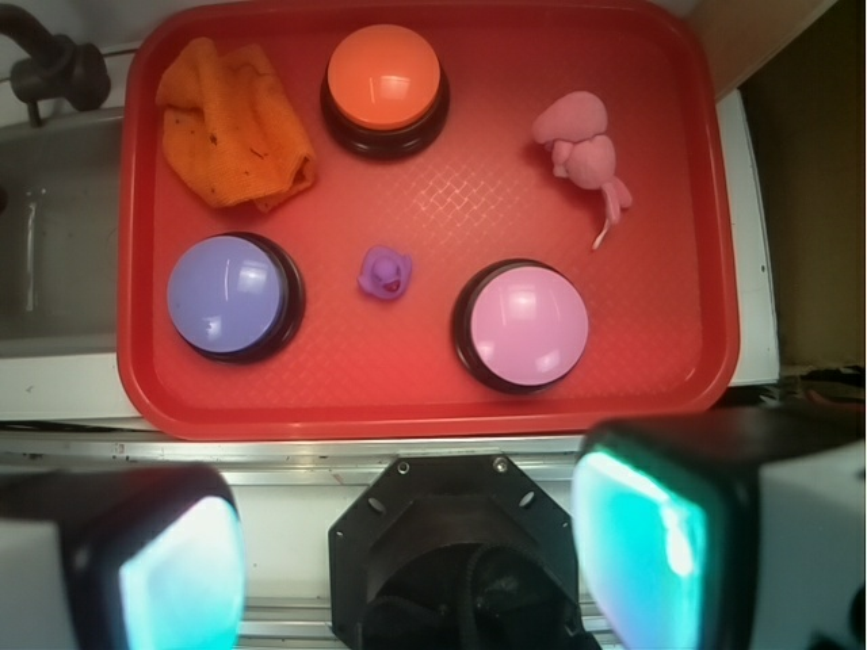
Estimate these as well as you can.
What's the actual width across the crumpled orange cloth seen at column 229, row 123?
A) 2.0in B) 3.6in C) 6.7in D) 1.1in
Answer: B)
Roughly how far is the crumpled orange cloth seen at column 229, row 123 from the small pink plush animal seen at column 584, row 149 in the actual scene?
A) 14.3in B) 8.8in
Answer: B)
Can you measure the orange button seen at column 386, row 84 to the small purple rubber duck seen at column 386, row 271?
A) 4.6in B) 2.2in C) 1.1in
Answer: A)
